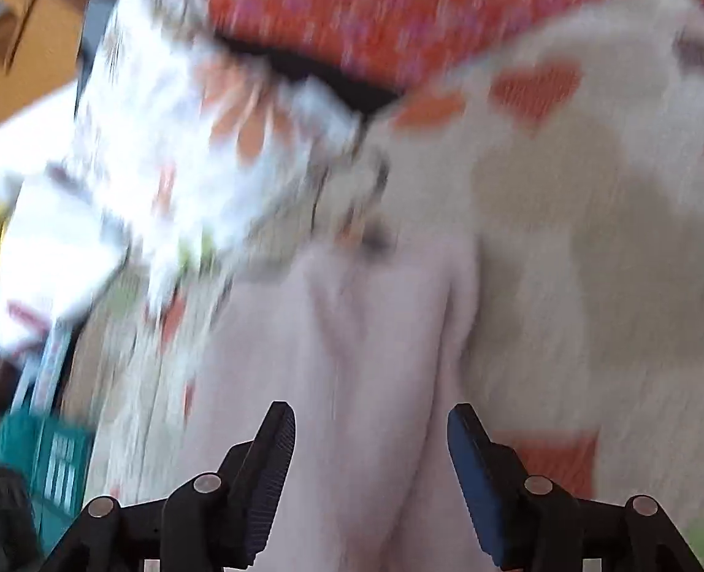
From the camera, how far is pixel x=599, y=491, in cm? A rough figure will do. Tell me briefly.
The range from the camera to pixel x=599, y=491 is 12 centimeters.
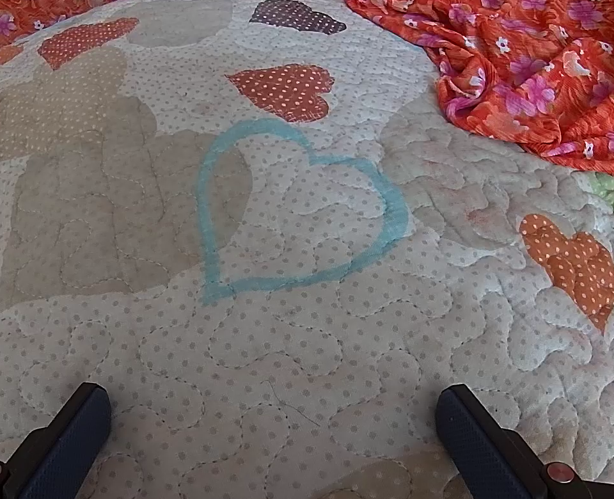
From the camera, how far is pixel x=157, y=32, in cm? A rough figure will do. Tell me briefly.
The range from the camera to pixel x=157, y=32 is 24 centimeters.
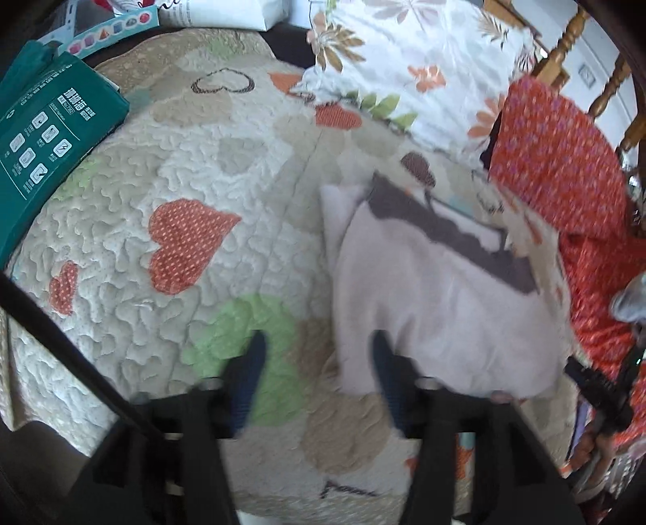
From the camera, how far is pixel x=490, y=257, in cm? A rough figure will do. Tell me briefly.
The range from the camera to pixel x=490, y=257 is 29 centimeters.
